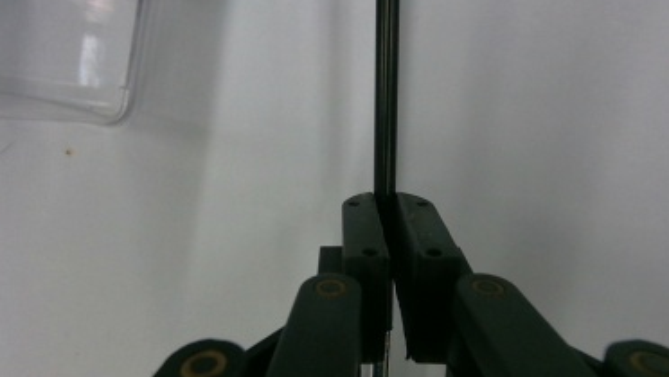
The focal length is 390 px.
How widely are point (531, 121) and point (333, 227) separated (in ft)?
0.229

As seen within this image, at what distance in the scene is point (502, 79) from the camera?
116mm

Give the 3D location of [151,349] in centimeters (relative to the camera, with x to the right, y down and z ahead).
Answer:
(-6.4, 5.6, 13.6)

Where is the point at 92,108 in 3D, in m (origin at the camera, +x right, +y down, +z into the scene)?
(-0.077, -0.025, 0.127)

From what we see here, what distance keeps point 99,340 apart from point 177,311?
31 mm

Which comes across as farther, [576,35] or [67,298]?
[67,298]

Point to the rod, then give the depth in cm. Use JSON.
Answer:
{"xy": [387, 92], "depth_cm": 9.2}

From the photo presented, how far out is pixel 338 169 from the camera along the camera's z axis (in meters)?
0.124

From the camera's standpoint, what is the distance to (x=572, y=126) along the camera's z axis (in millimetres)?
117

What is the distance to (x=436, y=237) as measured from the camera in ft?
0.252

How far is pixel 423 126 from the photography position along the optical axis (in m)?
0.120

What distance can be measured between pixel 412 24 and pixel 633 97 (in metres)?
0.071

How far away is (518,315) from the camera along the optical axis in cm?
5.9

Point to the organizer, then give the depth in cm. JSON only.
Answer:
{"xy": [56, 51], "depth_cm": 12.6}

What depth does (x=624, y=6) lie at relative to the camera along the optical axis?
0.111 m

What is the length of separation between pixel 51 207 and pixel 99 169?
22 millimetres

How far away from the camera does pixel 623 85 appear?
4.48 inches
